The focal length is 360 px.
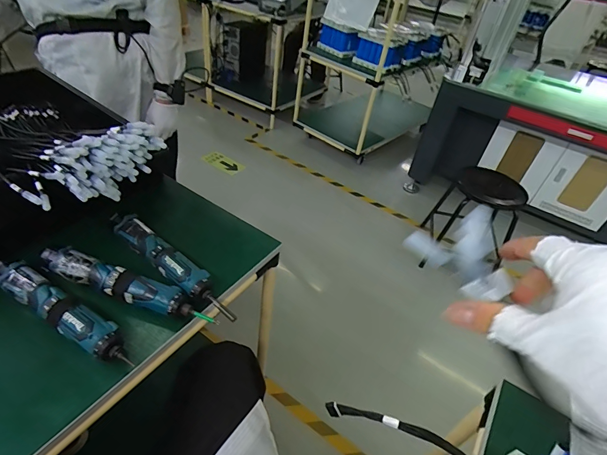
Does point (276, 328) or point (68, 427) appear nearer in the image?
point (68, 427)

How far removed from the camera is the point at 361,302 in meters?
2.390

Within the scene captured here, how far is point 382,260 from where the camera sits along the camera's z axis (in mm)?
2312

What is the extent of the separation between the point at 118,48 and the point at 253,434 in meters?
0.973

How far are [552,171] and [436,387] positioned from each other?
1.403m

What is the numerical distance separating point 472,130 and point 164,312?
2007mm

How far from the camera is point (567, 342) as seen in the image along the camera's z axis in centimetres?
18.2

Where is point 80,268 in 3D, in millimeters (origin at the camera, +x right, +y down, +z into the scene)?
(-345, 64, 542)

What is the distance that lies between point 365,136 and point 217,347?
175.9 centimetres

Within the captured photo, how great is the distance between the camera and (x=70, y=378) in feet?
1.514

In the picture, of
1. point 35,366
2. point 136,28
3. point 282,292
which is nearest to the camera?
point 35,366

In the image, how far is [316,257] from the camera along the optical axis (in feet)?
7.548

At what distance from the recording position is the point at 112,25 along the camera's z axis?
0.915 metres

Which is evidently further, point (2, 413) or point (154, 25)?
point (154, 25)

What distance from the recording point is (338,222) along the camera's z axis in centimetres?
222.3

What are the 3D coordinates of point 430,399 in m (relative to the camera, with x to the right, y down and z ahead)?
(0.794, 1.079, 2.245)

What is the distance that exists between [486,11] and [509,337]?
2.131m

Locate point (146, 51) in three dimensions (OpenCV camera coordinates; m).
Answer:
(-0.444, -0.495, 1.005)

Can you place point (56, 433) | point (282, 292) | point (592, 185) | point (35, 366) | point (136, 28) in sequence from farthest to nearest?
point (282, 292)
point (592, 185)
point (136, 28)
point (35, 366)
point (56, 433)

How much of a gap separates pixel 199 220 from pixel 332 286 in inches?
64.18

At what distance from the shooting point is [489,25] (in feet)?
6.086

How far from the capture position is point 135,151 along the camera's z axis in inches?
21.26

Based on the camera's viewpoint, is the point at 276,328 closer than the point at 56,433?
No
